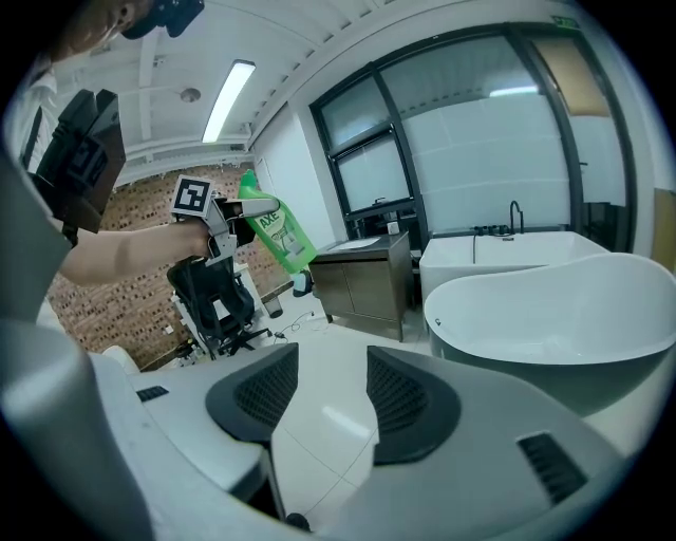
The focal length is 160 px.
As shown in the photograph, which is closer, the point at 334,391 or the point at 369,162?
the point at 334,391

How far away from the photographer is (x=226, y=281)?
1.119 metres

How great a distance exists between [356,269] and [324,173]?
1347 mm

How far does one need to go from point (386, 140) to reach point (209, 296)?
212.6 centimetres

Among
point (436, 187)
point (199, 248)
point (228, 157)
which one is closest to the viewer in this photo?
point (199, 248)

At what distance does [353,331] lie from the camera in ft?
4.460

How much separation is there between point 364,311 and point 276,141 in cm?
240.5

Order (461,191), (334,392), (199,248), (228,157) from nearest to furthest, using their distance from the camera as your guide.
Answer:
1. (199,248)
2. (334,392)
3. (461,191)
4. (228,157)

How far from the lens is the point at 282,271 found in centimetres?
280.0

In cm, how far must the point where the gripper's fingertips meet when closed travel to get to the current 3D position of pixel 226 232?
24.9

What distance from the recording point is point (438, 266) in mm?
852

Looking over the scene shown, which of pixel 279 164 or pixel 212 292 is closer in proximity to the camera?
pixel 212 292

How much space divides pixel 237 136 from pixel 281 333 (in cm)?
266.1

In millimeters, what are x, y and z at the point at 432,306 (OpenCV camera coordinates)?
(440, 165, 644)

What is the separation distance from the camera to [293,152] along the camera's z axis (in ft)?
5.578

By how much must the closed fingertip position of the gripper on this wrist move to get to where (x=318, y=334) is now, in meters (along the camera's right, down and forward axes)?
(-0.144, 0.551, 1.336)

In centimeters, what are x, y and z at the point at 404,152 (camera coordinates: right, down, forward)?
(66.0, -111.8, 124.9)

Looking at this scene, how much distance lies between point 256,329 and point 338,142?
8.240 ft

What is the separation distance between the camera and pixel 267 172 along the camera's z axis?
2.145 metres

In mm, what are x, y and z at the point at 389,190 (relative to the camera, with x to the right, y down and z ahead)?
(580, -845, 1546)

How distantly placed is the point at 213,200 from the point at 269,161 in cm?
248.4

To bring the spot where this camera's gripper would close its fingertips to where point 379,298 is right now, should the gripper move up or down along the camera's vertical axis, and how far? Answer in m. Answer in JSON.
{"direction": "down", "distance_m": 0.136}

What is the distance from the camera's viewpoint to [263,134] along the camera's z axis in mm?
1869

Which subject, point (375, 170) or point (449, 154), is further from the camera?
point (375, 170)

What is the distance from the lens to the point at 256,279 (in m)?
2.433

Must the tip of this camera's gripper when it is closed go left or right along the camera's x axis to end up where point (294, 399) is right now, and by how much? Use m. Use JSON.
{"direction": "left", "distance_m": 0.250}

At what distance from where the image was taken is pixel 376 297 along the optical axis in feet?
3.462
